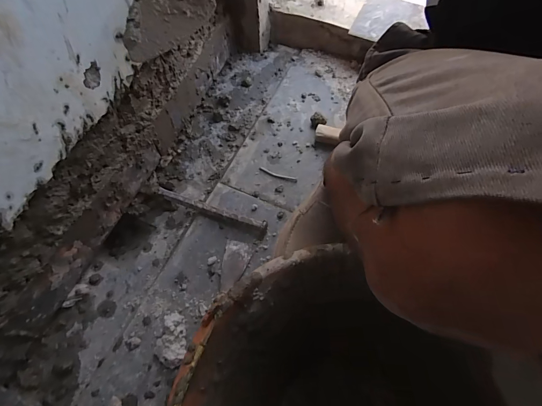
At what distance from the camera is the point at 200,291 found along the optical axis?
0.46 m

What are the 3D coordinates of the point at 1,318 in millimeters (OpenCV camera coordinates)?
(-323, 139, 364)

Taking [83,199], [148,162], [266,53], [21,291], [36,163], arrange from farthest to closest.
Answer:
[266,53] → [148,162] → [83,199] → [21,291] → [36,163]

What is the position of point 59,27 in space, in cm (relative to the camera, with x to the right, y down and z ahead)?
(-22.2, -18.5, 31.9)

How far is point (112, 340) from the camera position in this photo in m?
0.44

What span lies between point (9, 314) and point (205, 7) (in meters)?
0.45

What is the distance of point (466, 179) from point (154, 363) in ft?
1.49

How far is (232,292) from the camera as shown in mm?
293

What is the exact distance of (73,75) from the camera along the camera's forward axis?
0.35m

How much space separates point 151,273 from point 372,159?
1.494ft

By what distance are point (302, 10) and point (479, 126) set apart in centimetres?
67.0

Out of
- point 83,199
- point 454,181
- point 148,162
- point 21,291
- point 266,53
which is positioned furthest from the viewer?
point 266,53

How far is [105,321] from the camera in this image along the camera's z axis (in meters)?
0.45

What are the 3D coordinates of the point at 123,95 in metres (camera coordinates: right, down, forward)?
(-0.211, -0.154, 0.433)

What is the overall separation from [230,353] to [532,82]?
299 mm

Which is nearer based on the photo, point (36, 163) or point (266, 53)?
point (36, 163)

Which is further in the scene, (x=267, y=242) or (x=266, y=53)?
(x=266, y=53)

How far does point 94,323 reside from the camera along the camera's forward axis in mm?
451

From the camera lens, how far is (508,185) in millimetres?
79

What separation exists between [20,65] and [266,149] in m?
0.37

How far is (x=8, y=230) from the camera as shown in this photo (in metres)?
0.34

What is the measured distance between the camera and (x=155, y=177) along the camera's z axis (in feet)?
1.83
